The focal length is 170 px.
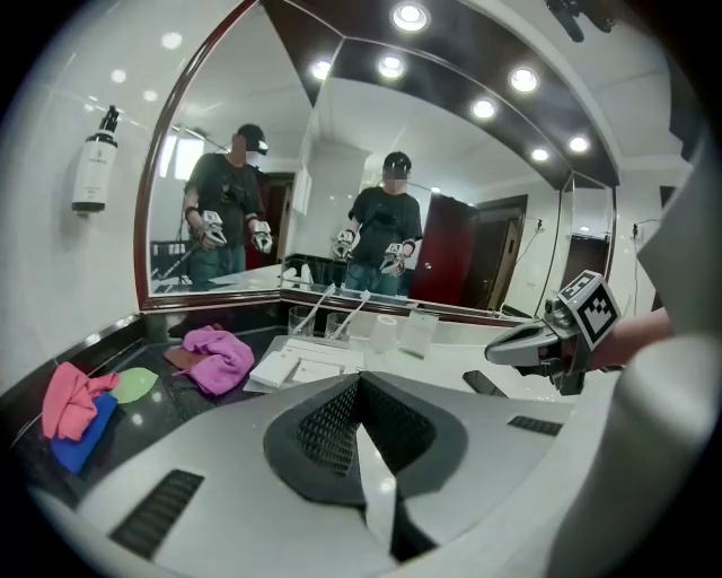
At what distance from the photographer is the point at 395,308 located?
550 millimetres

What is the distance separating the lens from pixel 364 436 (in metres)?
0.239

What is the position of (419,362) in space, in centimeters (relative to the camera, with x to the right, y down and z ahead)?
(19.1, 23.9, 48.1)

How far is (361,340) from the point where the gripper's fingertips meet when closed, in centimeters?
46.4

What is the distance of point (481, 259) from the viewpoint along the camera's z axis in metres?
2.076

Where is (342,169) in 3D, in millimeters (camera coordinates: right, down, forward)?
(-159, -1252, 1632)

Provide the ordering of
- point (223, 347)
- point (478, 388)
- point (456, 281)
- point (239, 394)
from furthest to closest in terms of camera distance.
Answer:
1. point (456, 281)
2. point (478, 388)
3. point (223, 347)
4. point (239, 394)

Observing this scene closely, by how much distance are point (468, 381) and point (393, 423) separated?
502 millimetres

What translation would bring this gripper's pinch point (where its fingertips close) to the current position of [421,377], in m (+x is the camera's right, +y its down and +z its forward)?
(0.168, 0.201, 0.308)

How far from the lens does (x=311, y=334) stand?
0.490 metres

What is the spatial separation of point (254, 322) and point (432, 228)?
78.78 inches

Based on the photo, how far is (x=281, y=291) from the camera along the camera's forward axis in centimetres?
50.1

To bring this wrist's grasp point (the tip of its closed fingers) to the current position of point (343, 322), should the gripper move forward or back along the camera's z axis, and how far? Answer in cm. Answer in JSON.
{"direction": "forward", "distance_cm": 39.9}

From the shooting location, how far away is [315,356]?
14.05 inches

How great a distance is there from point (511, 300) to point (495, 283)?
1250mm

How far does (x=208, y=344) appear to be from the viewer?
1.003ft

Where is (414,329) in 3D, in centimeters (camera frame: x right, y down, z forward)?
(18.6, 14.2, 52.6)

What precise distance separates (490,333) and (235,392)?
91.5 cm

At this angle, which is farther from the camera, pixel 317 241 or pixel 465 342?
pixel 317 241

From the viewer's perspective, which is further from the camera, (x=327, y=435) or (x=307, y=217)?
(x=307, y=217)

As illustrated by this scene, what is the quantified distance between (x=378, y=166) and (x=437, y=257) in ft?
4.217

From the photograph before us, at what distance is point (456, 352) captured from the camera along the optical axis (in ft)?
1.847

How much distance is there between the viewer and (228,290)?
391mm

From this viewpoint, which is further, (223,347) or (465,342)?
(465,342)

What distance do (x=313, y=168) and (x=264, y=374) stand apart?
1.950 m

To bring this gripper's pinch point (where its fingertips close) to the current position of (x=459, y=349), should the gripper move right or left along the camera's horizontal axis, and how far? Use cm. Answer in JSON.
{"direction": "right", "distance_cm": 40.0}

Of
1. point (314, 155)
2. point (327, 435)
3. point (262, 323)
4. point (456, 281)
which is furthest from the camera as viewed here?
point (456, 281)
